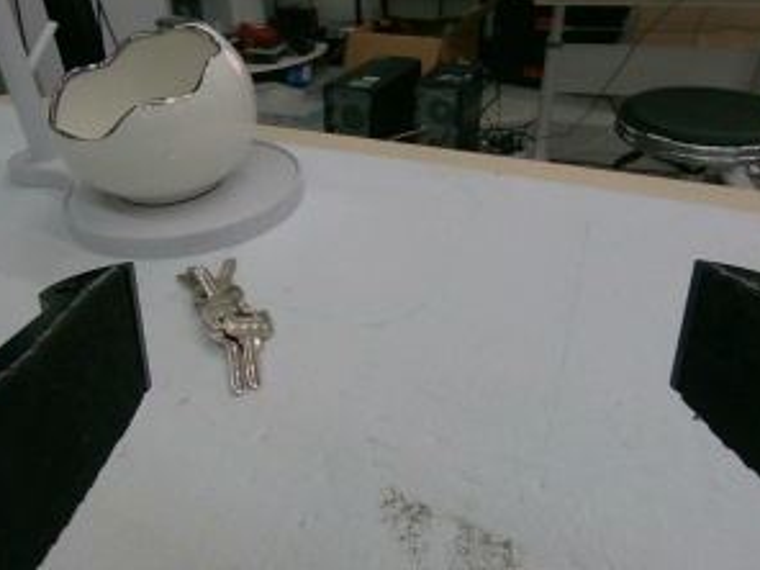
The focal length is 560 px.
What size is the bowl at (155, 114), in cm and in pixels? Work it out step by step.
Physical size: about 12.6 cm
Opposite edges: (72, 169), (245, 68)
Apparent size = sqrt((245 - 72)^2 + (169 - 68)^2) = 200 px
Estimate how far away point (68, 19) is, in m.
1.42
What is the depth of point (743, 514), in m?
0.19
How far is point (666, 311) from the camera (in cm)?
28.3
